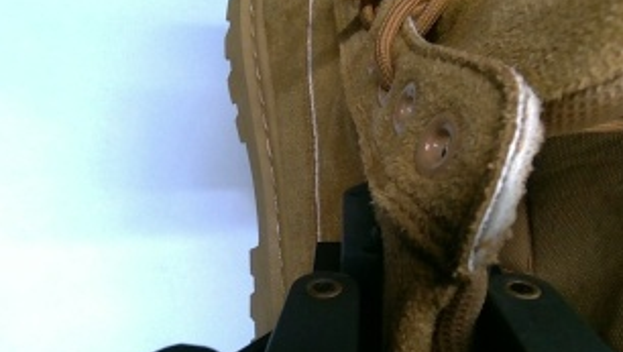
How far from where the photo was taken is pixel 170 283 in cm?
37.6

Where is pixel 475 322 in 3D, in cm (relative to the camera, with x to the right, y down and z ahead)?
(2.6, 2.3, 6.7)

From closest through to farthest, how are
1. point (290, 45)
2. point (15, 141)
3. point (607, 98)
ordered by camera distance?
point (607, 98), point (290, 45), point (15, 141)

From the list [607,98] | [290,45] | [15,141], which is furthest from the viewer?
[15,141]

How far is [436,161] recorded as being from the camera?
69 mm

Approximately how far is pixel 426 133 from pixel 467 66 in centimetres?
1.2

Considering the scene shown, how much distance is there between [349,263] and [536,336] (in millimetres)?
37

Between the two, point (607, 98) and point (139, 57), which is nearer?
point (607, 98)

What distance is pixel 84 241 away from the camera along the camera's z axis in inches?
14.39

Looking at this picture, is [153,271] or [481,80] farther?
[153,271]

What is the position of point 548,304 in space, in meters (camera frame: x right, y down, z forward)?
(0.038, 0.020, 0.066)

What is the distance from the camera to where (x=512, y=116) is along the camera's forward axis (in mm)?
59

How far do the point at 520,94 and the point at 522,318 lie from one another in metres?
0.033

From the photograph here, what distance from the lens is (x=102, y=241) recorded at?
1.207ft

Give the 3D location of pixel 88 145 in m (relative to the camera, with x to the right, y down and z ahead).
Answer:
(-0.175, -0.024, 0.371)

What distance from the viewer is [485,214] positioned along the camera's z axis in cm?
6.1

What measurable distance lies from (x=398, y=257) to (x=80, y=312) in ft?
1.183

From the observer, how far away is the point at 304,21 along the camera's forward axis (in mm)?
147

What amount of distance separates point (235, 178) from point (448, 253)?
1.115ft

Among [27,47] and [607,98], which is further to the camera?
[27,47]

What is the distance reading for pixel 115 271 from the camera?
14.48 inches

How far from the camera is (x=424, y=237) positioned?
0.067 metres

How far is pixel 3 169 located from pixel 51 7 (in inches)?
5.18
